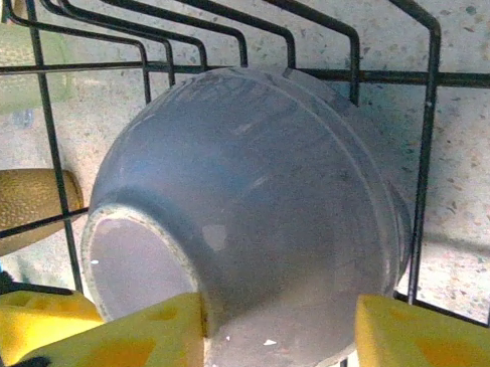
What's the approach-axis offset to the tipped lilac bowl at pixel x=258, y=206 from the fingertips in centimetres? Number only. 1.4
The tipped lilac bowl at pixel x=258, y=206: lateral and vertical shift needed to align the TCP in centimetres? 0.6 left, 2.1 up
